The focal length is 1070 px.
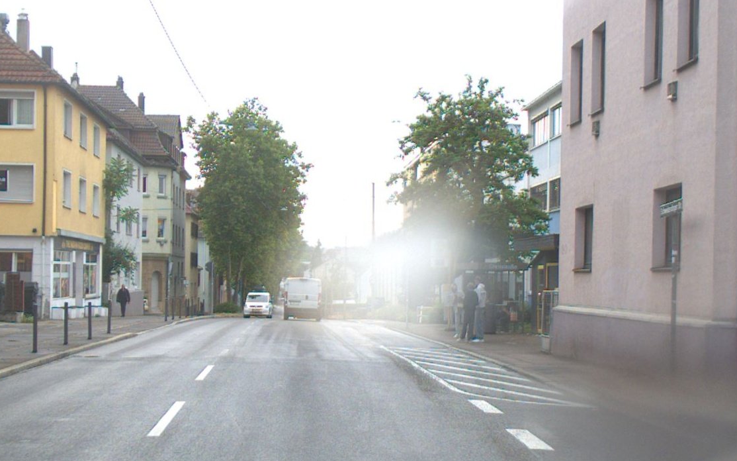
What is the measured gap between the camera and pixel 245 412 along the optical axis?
482 inches

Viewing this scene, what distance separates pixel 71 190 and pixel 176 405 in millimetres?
34843

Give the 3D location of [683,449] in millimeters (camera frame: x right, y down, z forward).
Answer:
(3283, 2173, 11196)

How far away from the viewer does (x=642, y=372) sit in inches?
765

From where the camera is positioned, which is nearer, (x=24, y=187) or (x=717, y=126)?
(x=717, y=126)

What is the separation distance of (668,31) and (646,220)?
3.23 m

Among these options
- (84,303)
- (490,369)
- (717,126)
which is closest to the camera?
(717,126)

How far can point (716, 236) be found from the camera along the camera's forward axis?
54.0 feet

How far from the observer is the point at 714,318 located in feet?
54.1

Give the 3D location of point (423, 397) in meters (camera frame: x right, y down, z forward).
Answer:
(0.79, 2.27, 15.24)

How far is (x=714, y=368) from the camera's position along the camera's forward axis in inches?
648

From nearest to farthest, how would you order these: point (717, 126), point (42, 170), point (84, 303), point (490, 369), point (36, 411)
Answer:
point (36, 411)
point (717, 126)
point (490, 369)
point (42, 170)
point (84, 303)

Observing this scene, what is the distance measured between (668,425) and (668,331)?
16.7ft

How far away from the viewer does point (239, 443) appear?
9.97 m

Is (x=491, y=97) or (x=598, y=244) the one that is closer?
(x=598, y=244)

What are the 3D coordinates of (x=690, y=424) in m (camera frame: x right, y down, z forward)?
(4.06, 2.34, 13.57)

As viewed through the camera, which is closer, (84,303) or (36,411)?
(36,411)

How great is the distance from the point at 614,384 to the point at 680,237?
108 inches

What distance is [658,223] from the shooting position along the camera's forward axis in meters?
19.4

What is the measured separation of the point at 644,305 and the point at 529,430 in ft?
27.0

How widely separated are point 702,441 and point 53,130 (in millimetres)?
34945

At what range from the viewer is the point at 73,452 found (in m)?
9.30

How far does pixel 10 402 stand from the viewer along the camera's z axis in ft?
43.5
